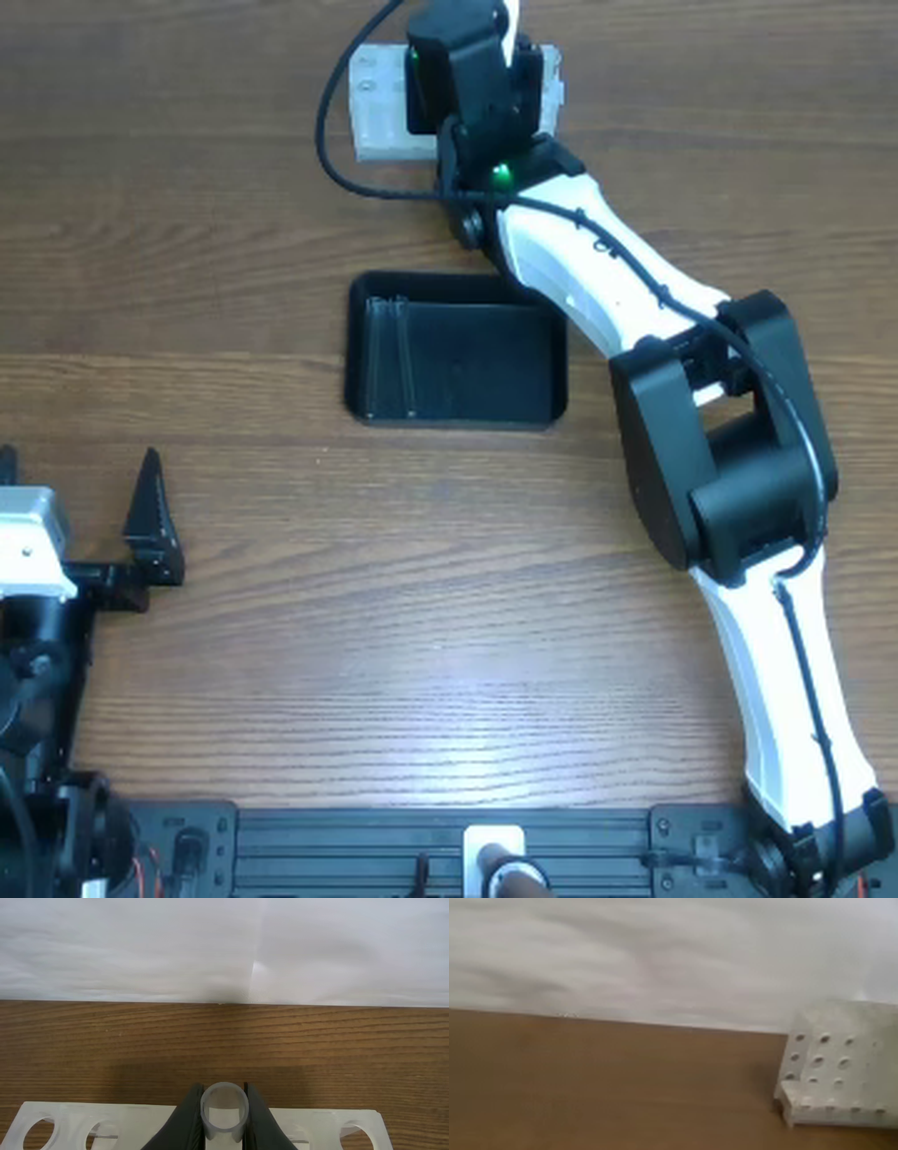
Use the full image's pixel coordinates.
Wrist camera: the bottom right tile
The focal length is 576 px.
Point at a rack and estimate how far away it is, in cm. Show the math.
Pixel: (893, 1083)
Edges: (891, 1128), (897, 1006)
Span in the image = √((897 − 891)² + (1128 − 1006)²) = 122 px
Real span ≈ 10.3 cm
Distance = focal length × real span / span in the image = 576 × 10.3 / 122 = 48.6 cm
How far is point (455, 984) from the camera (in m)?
0.61
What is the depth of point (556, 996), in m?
0.62
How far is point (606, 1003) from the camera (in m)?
0.63
